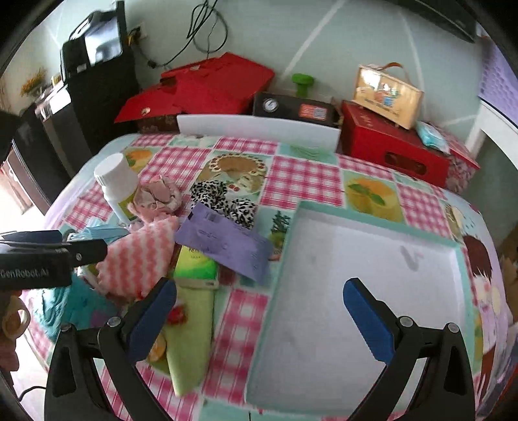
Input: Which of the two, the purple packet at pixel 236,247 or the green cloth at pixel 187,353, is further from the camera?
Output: The purple packet
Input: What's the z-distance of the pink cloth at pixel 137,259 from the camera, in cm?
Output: 17.6 cm
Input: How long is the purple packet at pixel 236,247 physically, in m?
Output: 0.095 m
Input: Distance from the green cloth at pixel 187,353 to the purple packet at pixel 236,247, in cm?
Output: 11.6 cm
